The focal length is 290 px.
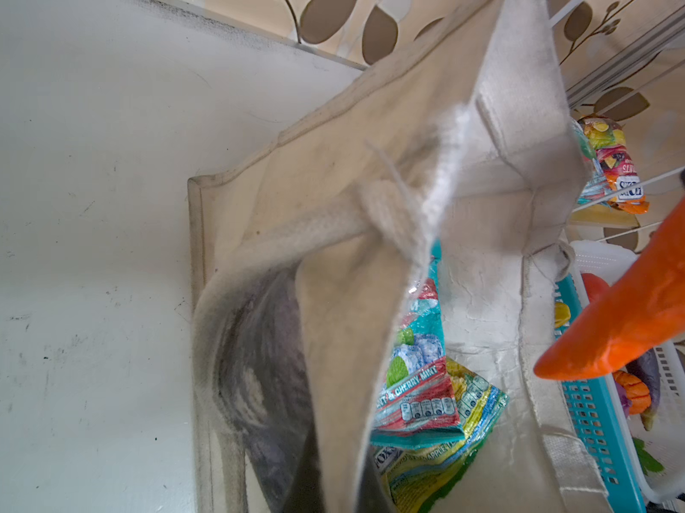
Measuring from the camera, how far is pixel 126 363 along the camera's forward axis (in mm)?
256

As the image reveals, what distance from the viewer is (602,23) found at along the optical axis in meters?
0.561

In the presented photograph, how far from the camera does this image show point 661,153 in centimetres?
60.6

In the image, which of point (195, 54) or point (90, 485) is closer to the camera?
point (90, 485)

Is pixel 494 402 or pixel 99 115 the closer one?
pixel 494 402

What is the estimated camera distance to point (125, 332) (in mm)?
262

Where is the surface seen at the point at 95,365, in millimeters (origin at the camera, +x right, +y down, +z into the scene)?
(-216, 89, 247)

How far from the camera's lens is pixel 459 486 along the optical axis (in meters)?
0.235

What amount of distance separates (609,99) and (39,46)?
103.1 cm

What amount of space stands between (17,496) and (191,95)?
15.48 inches

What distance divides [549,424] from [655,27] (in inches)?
31.29

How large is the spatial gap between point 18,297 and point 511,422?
1.439 ft

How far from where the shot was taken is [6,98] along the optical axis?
273 mm

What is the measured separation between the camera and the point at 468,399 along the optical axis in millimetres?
249

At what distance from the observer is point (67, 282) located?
0.253 metres

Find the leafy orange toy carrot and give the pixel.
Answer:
(661,285)

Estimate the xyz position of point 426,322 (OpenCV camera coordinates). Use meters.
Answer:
(0.076, 0.055, 0.260)

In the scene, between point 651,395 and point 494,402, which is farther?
point 651,395
